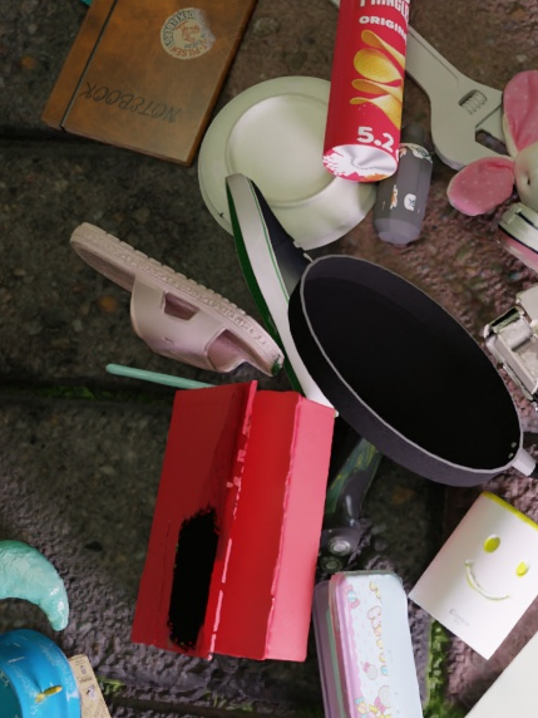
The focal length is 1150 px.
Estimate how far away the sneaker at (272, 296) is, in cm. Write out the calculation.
Edge pixels: (247, 177), (324, 405)
Physical size across the line of sight ≈ 21.3 cm
Size in pixels = √((324 − 247)² + (405 − 177)²) = 241 px
Depth = focal length × physical size ÷ size in pixels = 1150 × 21.3 ÷ 241 = 101.6 cm
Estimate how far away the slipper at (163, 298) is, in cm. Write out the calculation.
Edge pixels: (71, 246), (281, 362)
Physical size across the line of sight ≈ 21.3 cm
Size in pixels = √((281 − 71)² + (362 − 246)²) = 240 px
Depth = focal length × physical size ÷ size in pixels = 1150 × 21.3 ÷ 240 = 102.1 cm
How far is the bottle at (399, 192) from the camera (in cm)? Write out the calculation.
Edge pixels: (418, 123), (391, 244)
Physical size across the line of sight ≈ 11.4 cm
Size in pixels = √((418 − 391)² + (244 − 123)²) = 124 px
Depth = focal length × physical size ÷ size in pixels = 1150 × 11.4 ÷ 124 = 105.7 cm
